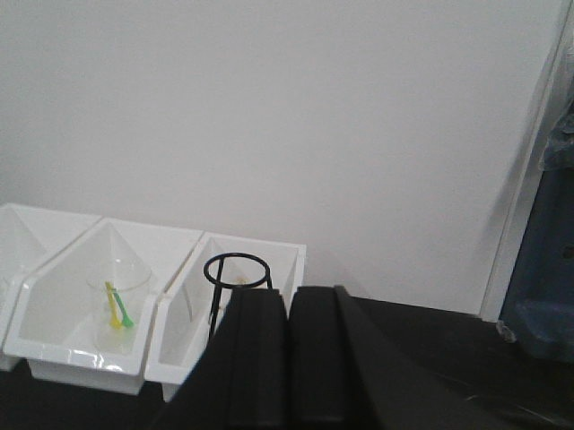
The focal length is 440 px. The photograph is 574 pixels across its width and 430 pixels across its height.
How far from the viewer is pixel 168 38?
64.0cm

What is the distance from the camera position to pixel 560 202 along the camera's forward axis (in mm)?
622

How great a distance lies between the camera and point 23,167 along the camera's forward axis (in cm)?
74.3

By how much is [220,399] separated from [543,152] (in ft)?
1.955

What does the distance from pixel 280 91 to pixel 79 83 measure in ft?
1.010

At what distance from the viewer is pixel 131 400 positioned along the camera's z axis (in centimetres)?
51.0

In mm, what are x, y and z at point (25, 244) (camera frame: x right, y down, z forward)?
(-403, 65, 699)

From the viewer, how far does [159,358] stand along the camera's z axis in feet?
1.559

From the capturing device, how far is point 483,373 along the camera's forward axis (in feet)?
1.980

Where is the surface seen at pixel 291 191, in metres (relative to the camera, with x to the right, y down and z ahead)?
(0.012, -0.017, 0.700)

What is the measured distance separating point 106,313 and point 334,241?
1.158ft

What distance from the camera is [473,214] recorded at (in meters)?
0.677

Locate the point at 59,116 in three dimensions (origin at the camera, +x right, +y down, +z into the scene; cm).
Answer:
(-35.3, -13.6, 70.3)

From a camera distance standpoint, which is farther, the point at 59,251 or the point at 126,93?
the point at 126,93

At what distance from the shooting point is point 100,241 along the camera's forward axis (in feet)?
2.140

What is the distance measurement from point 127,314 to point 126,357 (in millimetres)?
115

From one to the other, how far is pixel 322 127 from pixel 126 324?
1.275 ft

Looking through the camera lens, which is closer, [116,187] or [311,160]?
[311,160]

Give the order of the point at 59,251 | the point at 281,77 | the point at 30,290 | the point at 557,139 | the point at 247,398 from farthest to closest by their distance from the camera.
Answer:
the point at 281,77 → the point at 59,251 → the point at 557,139 → the point at 30,290 → the point at 247,398

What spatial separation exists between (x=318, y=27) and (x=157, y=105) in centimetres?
26.6

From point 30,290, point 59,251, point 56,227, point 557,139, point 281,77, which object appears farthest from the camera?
point 56,227

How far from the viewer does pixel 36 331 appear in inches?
20.48

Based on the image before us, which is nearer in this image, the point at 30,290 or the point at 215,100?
the point at 30,290
